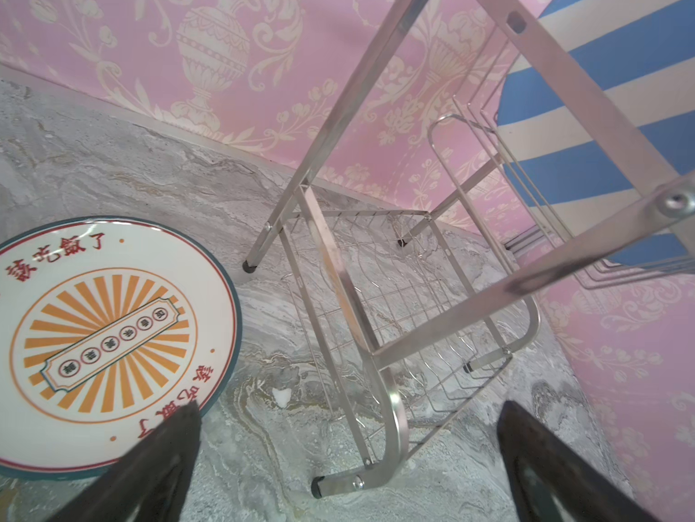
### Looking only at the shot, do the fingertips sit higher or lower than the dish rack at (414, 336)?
lower

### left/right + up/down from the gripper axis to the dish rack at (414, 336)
right 0.041 m; down 0.047 m

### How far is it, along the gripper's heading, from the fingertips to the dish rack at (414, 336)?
0.085 m

